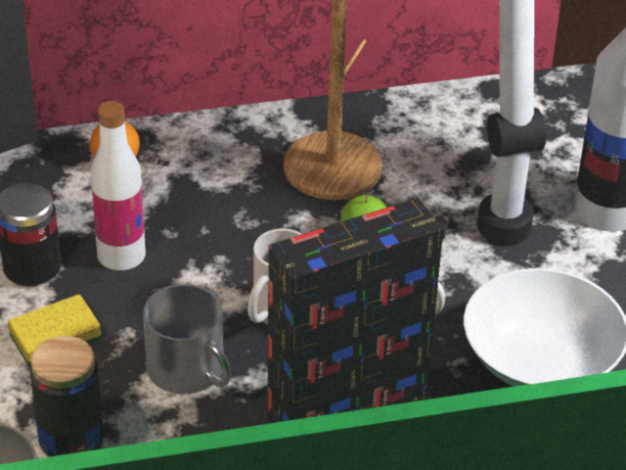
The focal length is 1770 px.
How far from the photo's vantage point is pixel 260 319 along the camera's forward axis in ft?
6.861

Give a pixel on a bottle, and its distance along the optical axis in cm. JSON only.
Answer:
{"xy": [116, 194], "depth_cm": 210.4}

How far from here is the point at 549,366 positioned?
208.0 cm

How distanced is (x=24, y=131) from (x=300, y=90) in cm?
69.3

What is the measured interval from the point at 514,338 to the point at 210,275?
0.382 meters

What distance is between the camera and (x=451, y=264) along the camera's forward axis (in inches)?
87.00

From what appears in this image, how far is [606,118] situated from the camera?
214.9 centimetres

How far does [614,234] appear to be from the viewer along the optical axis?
225.8cm

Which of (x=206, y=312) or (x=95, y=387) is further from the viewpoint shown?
(x=206, y=312)

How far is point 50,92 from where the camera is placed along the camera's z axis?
2660 mm

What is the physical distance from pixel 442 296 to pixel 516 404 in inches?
14.09

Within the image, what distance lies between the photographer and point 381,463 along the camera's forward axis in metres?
1.754

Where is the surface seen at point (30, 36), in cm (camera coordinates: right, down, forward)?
(-41.3, -29.0, 258.4)

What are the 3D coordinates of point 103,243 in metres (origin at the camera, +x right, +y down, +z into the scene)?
(-0.257, 0.010, 2.167)

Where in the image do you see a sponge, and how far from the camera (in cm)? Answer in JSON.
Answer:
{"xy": [54, 324], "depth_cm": 208.3}

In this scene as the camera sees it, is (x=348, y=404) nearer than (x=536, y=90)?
Yes

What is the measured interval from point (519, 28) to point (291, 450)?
635 millimetres

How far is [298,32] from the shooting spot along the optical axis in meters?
2.686

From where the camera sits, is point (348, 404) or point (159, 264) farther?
point (159, 264)
